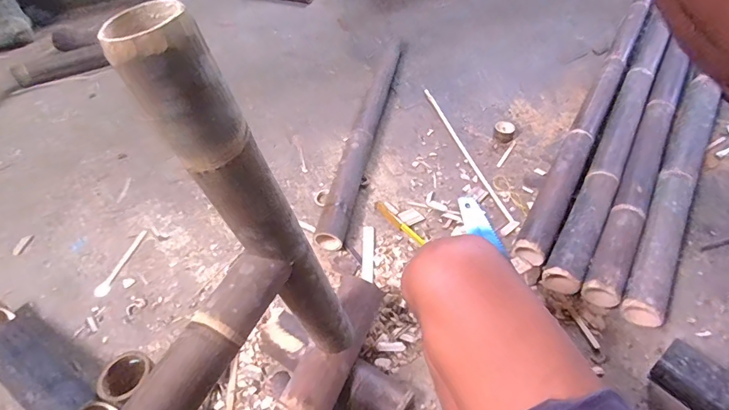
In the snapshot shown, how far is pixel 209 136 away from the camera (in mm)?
329

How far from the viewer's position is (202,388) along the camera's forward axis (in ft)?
1.292

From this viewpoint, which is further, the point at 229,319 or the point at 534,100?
the point at 534,100

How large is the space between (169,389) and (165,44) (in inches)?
11.78

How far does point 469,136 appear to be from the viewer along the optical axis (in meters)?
1.152

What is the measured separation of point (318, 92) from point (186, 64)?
41.46 inches

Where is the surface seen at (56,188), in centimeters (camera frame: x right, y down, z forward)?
(-79.6, -4.3, 106.7)

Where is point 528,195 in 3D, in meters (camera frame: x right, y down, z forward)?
(0.397, -0.024, 1.001)

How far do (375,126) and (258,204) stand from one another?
764 mm

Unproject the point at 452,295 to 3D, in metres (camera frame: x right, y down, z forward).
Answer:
(0.082, 0.085, 0.388)

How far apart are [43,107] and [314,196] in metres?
1.020

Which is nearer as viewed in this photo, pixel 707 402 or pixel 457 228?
pixel 707 402

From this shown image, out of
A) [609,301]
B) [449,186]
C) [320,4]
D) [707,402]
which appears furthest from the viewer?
[320,4]

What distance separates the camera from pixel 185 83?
0.972 feet

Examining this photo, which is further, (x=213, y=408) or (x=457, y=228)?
(x=457, y=228)

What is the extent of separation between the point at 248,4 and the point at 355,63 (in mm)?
641

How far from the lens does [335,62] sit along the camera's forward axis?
1.406 meters

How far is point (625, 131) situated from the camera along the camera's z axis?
3.392 ft

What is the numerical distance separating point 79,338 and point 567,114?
50.79 inches

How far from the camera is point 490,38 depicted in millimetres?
1472

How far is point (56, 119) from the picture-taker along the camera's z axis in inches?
51.79

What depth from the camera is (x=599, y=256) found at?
2.647ft

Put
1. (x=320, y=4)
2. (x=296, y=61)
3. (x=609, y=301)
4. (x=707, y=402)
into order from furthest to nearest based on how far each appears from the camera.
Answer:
(x=320, y=4)
(x=296, y=61)
(x=609, y=301)
(x=707, y=402)
